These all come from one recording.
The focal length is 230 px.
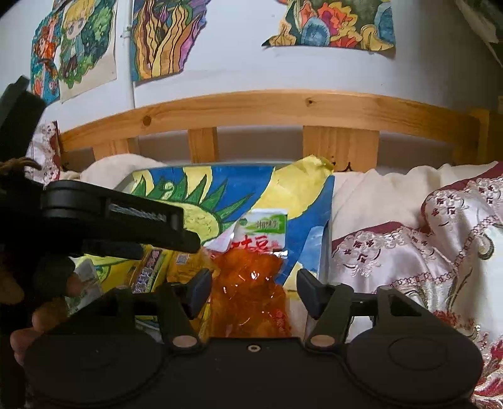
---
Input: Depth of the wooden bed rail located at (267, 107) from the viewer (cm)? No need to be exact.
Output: 32 centimeters
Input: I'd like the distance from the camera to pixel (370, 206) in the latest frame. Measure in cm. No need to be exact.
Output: 25 centimeters
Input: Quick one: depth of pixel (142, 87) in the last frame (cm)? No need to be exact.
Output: 41 centimeters
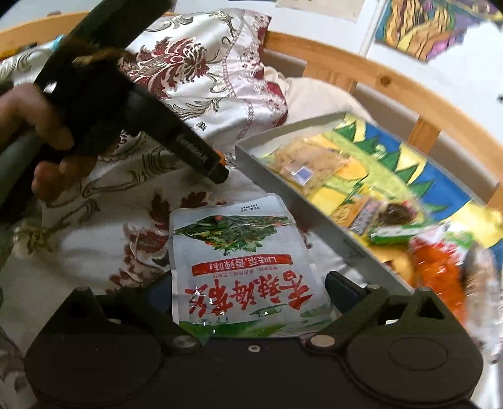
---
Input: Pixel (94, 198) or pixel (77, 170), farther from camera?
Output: pixel (94, 198)
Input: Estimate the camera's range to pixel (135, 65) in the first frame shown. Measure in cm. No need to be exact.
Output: 38 centimeters
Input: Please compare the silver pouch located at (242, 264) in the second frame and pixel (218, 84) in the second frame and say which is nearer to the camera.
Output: the silver pouch located at (242, 264) in the second frame
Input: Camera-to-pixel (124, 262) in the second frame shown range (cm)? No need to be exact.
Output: 15 centimeters
